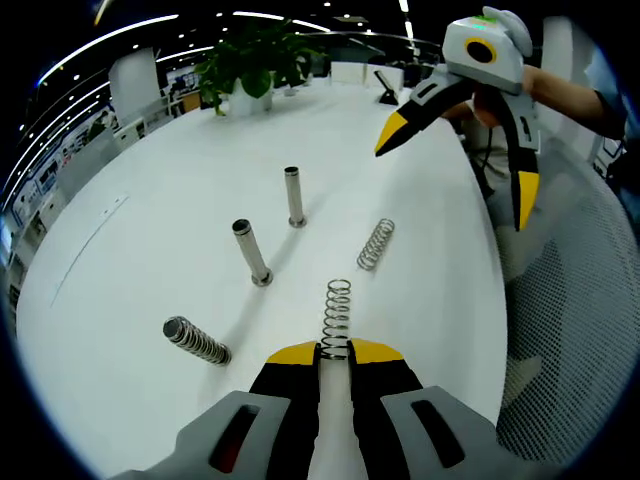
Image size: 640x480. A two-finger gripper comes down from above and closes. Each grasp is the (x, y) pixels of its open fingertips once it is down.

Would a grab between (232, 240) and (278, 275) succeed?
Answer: Yes

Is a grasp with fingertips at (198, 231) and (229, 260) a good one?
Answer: No

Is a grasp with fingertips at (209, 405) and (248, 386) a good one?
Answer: No

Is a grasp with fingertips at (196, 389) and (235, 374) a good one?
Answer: No

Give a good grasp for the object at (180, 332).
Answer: [[188, 371], [213, 317]]

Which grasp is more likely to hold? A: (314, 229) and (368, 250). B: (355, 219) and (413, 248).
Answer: B

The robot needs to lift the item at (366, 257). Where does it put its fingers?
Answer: [[358, 236], [396, 252]]

